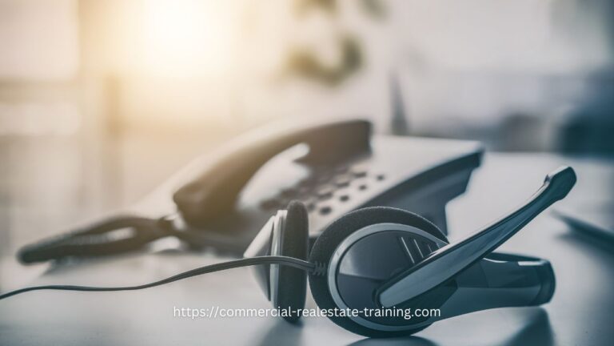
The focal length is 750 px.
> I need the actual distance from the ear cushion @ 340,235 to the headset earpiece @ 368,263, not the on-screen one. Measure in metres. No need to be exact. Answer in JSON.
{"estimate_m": 0.02}
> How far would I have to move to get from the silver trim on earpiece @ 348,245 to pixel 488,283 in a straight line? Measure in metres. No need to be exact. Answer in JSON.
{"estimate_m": 0.08}
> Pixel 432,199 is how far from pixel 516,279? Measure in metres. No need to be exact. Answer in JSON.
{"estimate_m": 0.14}
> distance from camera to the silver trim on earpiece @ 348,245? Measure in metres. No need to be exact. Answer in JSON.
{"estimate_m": 0.36}
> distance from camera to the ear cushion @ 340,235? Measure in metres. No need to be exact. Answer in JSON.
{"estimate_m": 0.36}
